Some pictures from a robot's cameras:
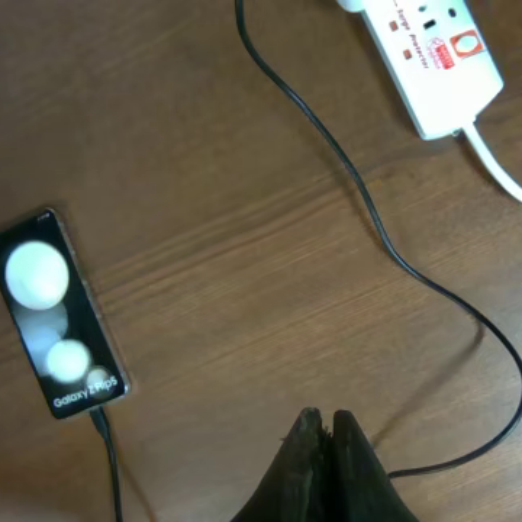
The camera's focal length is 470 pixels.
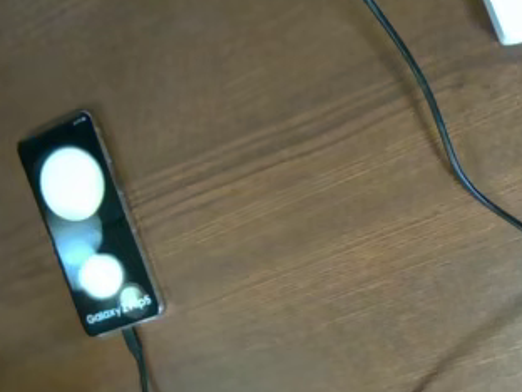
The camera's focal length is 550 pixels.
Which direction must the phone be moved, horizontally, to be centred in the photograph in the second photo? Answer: Right
